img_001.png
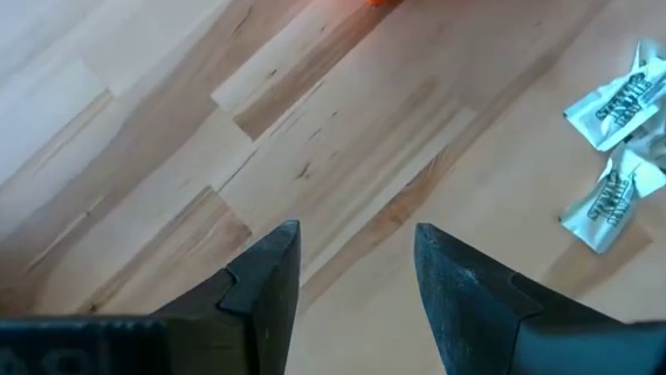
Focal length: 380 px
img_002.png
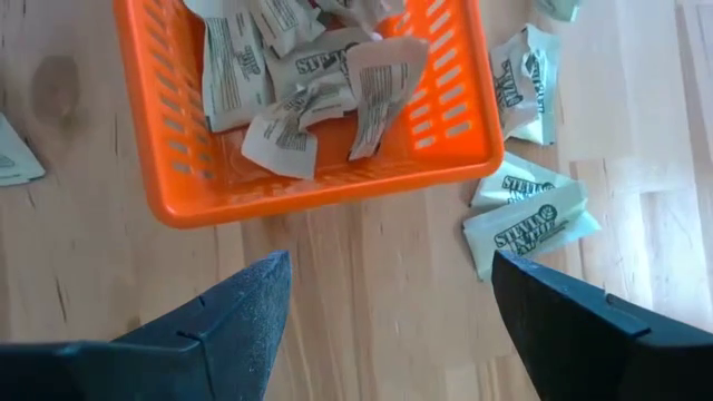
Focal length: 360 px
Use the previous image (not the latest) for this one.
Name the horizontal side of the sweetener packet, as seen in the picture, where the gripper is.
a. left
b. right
a. left
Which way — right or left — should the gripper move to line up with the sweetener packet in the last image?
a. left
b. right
b. right
